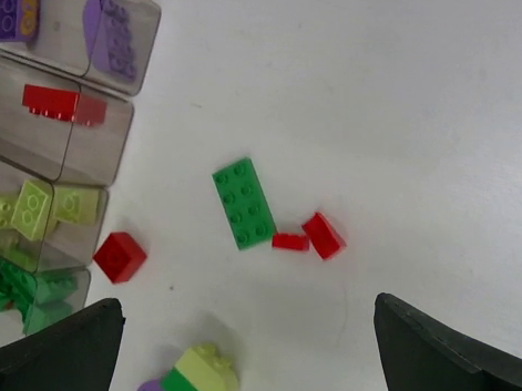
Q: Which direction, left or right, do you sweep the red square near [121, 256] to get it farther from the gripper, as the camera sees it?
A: left
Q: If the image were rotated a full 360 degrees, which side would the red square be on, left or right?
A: left
